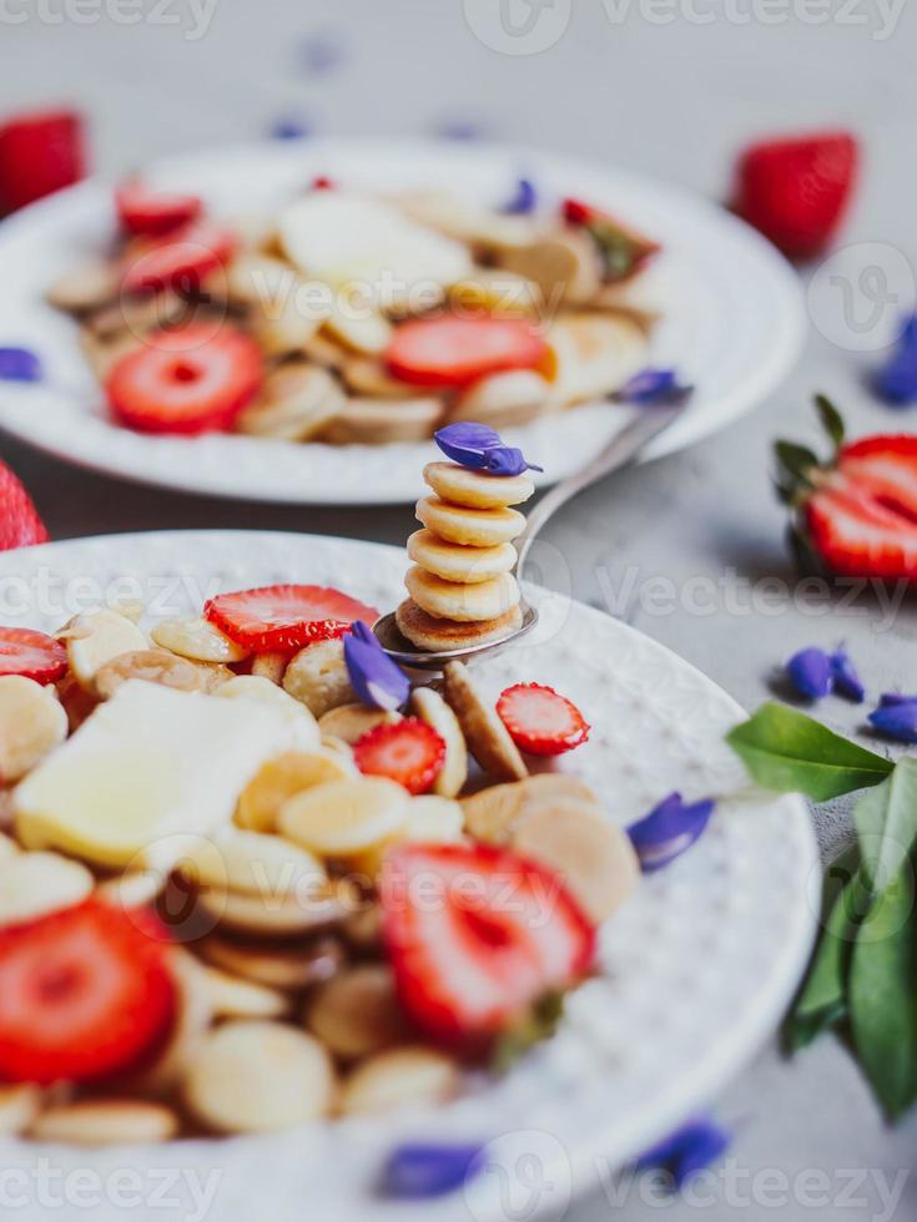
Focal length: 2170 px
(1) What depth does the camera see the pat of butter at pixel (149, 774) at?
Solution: 32.9 cm
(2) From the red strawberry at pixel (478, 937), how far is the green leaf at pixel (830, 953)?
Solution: 6.4 cm
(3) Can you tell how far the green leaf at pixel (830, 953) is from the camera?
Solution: 33.7 cm
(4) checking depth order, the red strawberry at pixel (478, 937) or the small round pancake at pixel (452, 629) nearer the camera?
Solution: the red strawberry
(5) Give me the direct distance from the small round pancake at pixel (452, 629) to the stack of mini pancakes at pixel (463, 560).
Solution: 1.3 cm
